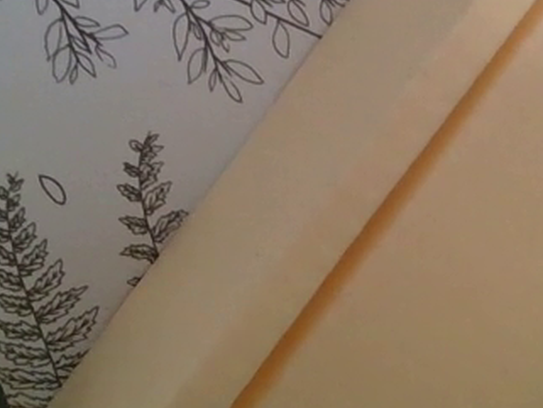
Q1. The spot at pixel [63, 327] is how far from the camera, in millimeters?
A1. 105 mm, roughly.

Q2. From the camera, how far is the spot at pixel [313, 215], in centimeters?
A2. Roughly 6.9 cm from the viewpoint.

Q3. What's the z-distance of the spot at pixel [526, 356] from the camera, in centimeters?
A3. 8.0 cm.

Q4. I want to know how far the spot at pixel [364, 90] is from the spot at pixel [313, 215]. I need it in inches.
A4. 0.7 in or so.

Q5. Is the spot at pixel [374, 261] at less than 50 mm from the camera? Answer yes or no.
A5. no

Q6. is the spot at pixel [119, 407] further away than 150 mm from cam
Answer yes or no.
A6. no

